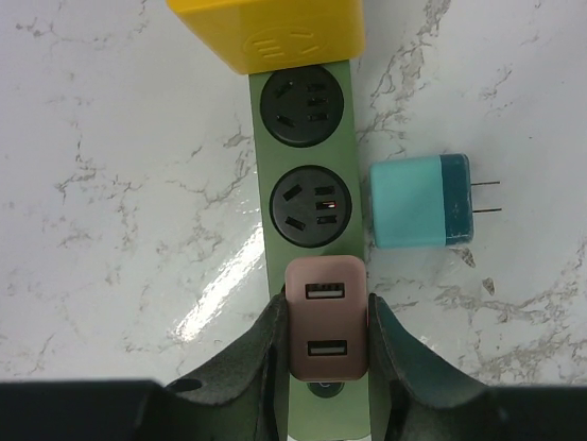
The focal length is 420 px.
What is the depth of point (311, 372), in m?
0.130
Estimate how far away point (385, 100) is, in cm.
20.9
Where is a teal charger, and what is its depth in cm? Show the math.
Position in the image: (420, 201)
Edge pixels: (370, 203), (471, 199)
Apparent size = sqrt((471 - 370)^2 + (203 - 199)^2) = 101 px
True size: about 4.5 cm
Depth = focal length * true size / apparent size = 420 * 4.5 / 101 = 18.7 cm
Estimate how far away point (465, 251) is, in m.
0.213
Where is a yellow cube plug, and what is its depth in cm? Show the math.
Position in the image: (269, 32)
Edge pixels: (196, 37), (364, 37)
Apparent size = 364 - 196 = 168 px
True size: about 6.2 cm
Depth = focal length * true size / apparent size = 420 * 6.2 / 168 = 15.5 cm
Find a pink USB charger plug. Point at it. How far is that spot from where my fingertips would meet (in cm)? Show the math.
Where the fingertips would meet: at (331, 308), depth: about 14.9 cm
Pink USB charger plug: at (326, 332), depth: about 13.0 cm
Forward = object depth - fingertip depth = 13.0 - 14.9 = -1.9 cm
Right of the fingertips: about -0.1 cm
Down from the fingertips: about 0.5 cm
Distance = sqrt(forward^2 + right^2 + down^2) = sqrt((-1.9)^2 + (-0.1)^2 + 0.5^2) = 2.0 cm
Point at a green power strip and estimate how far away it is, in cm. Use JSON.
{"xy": [309, 158], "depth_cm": 18.5}
